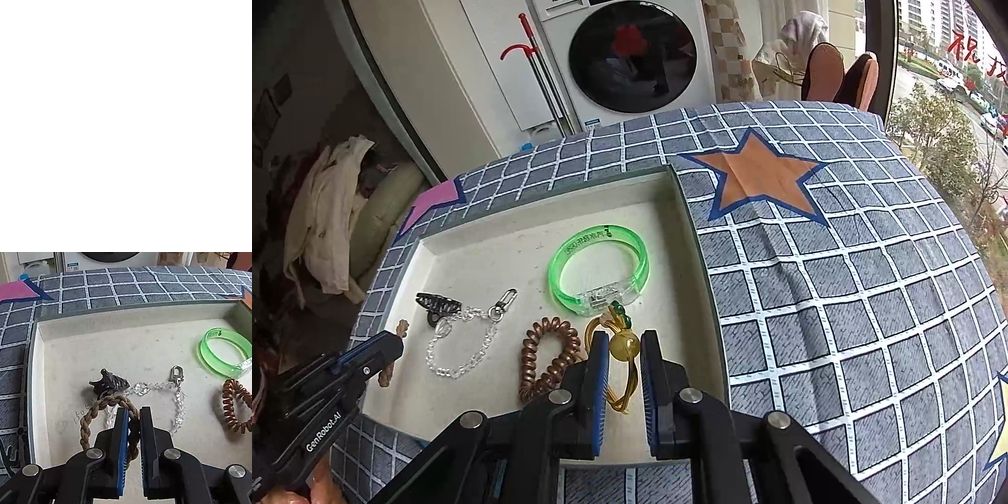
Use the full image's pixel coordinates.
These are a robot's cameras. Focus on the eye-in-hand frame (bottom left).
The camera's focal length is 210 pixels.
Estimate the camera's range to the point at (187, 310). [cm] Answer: I'd estimate 25.6 cm.
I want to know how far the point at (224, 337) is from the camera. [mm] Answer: 252 mm or so.
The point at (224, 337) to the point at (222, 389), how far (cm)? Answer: approx 10.0 cm
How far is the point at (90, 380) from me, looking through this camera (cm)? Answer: About 20.5 cm.
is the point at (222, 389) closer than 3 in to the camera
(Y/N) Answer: N.
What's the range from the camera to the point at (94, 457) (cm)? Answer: 7.6 cm or so.
